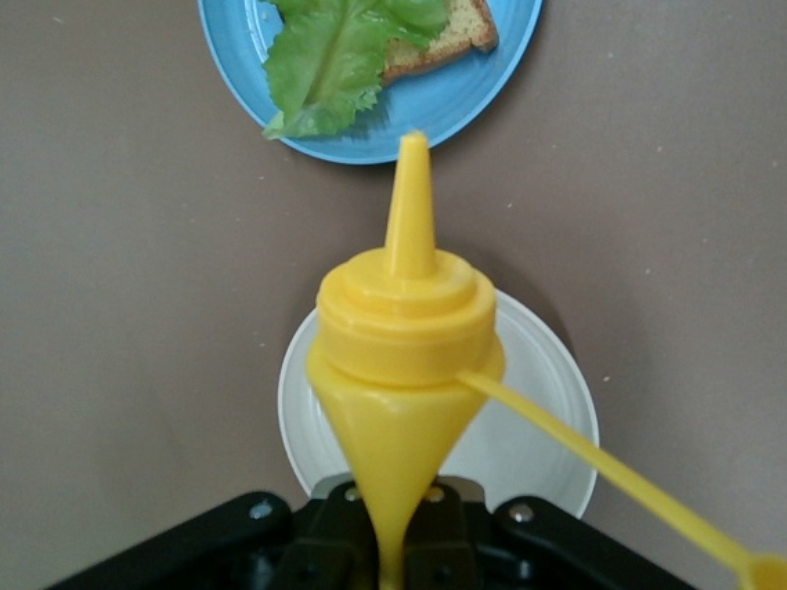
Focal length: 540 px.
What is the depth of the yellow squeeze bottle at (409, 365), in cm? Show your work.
Actual span ≈ 3.7 cm
Edge pixels: (318, 322), (483, 400)
Span in the image = √((483 − 318)² + (400 − 322)²) = 183 px
Distance from the camera = focal length × actual span / span in the image = 540 × 3.7 / 183 = 10.9 cm
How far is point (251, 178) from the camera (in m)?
0.35
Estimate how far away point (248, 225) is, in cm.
35.7
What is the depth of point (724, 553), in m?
0.30
